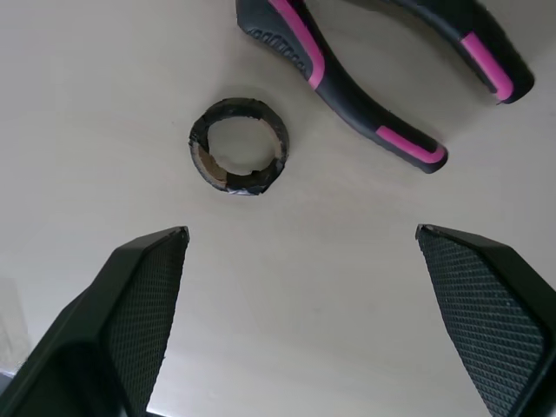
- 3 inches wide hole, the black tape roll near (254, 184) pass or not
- Yep.
